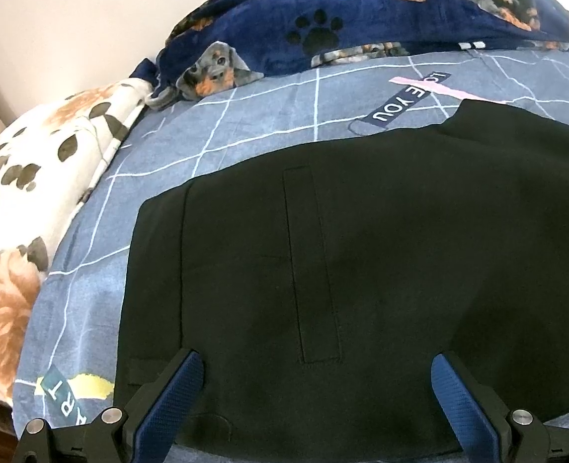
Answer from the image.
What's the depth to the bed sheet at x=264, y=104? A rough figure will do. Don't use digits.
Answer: fourteen inches
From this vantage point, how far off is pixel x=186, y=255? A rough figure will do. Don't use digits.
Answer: seven inches
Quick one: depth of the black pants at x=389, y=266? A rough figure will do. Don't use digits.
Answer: five inches
